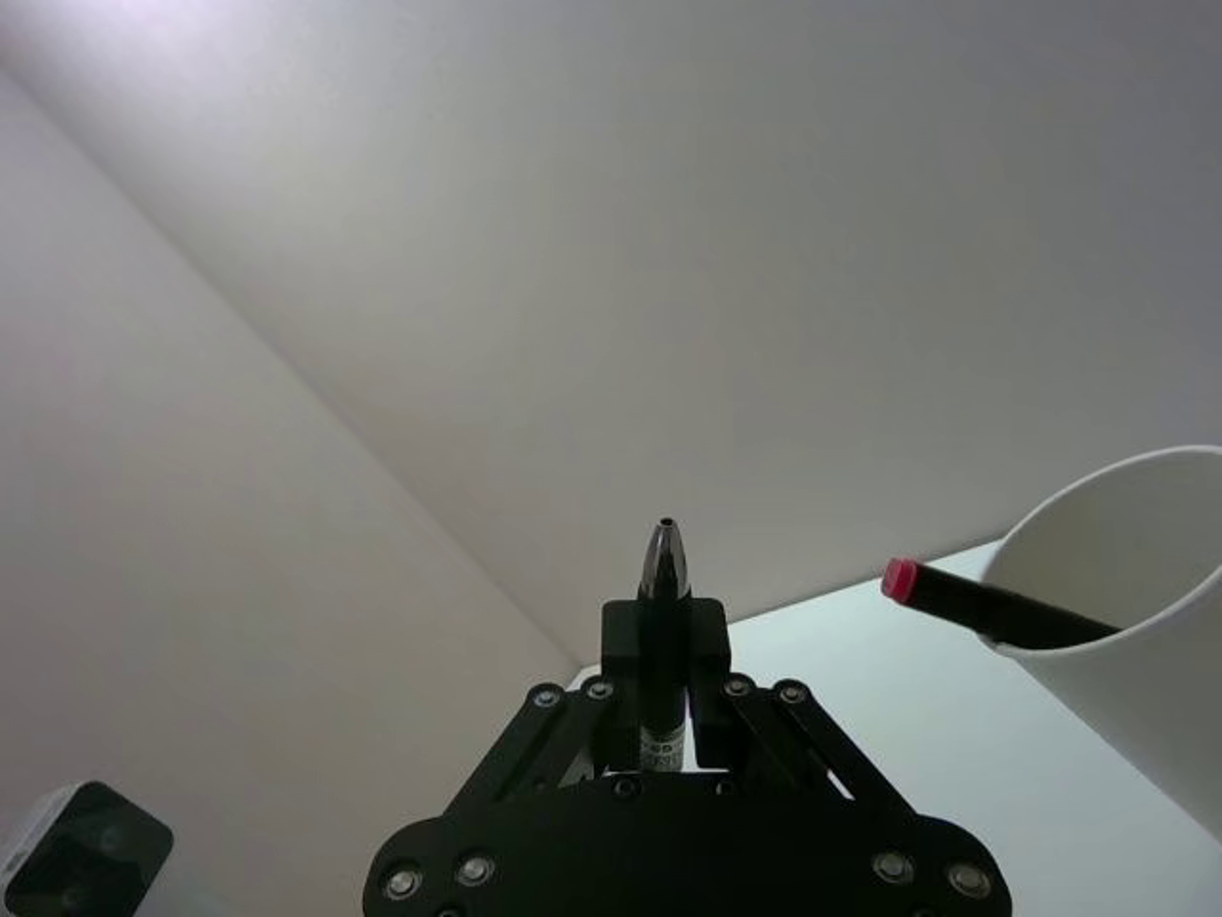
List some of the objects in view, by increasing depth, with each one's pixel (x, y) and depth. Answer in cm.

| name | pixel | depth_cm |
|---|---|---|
| black and white device | [669, 784] | 10.1 |
| black and white device | [84, 849] | 24.3 |
| white cup | [1135, 545] | 25.4 |

